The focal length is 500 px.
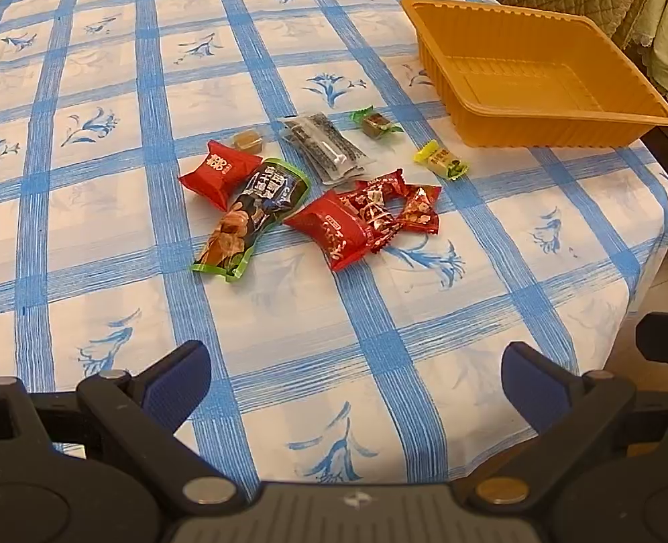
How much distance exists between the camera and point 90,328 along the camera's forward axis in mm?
314

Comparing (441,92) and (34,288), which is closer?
(34,288)

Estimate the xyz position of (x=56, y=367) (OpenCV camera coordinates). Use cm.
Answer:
(-18.5, 6.8, 29.5)

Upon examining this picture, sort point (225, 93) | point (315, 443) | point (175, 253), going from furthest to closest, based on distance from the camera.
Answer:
point (225, 93) > point (175, 253) > point (315, 443)

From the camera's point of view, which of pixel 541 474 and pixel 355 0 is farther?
pixel 355 0

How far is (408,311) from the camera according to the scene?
0.348 m

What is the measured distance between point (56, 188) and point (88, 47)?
0.768 feet

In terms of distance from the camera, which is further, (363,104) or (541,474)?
(363,104)

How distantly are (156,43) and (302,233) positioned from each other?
0.323 meters

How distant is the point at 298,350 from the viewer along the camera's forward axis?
323 mm

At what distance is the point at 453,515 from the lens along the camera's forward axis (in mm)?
58

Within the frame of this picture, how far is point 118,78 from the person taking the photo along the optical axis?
46.9 cm

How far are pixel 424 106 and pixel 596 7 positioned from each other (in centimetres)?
72.5

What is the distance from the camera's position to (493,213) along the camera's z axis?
40.8 cm

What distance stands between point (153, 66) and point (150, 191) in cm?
19.1

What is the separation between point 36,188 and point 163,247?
0.470 ft

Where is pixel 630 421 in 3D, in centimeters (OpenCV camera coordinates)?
(5.6, 3.0, 8.1)

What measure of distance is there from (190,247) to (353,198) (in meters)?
0.128

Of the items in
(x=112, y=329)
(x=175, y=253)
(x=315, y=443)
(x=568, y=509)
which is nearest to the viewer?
(x=568, y=509)

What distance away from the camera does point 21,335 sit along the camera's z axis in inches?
11.94

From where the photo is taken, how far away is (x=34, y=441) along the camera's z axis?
69 mm

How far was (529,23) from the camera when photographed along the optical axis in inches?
20.76

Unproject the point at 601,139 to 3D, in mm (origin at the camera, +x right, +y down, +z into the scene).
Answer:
(284, -136, 465)
